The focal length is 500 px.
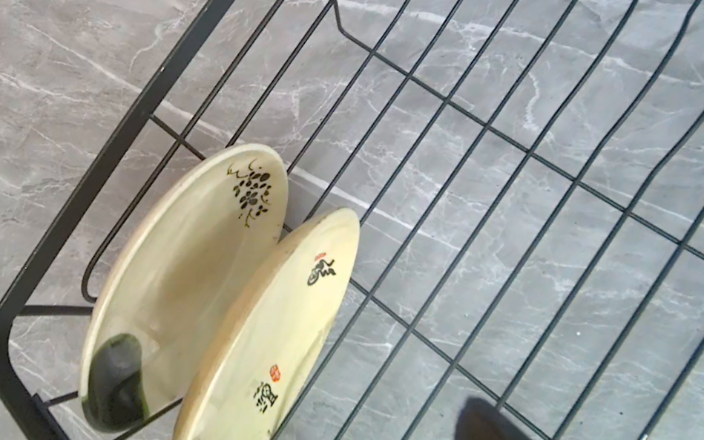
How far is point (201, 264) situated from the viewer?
251 millimetres

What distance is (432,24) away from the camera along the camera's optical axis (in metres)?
0.349

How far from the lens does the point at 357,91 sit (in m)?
0.344

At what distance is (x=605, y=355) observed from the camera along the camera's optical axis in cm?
32.8

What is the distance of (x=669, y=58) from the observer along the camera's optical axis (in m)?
0.344

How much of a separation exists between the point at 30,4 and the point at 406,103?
32.0 centimetres

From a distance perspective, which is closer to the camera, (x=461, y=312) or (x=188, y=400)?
(x=188, y=400)

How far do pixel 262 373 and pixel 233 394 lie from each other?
25 mm

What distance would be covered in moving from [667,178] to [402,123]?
0.142 m

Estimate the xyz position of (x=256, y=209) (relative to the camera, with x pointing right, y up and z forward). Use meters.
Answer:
(-0.056, 0.006, 0.287)

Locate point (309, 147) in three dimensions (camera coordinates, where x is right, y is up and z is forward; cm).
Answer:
(-3.0, 4.6, 33.8)

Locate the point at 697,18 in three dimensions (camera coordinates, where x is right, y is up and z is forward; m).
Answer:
(0.195, 0.115, 0.347)

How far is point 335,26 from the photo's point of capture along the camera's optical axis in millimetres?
350

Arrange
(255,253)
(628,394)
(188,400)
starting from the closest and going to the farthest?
(188,400) < (255,253) < (628,394)

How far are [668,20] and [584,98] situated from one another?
0.065 meters

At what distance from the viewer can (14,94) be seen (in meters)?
0.348

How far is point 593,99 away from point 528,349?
14.3 cm

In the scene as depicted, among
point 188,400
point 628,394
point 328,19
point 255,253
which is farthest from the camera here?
point 328,19

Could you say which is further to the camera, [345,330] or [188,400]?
[345,330]

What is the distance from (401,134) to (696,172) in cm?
15.5

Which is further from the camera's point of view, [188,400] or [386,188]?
[386,188]

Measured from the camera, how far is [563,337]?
32.9 centimetres

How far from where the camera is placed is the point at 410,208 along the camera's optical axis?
336mm
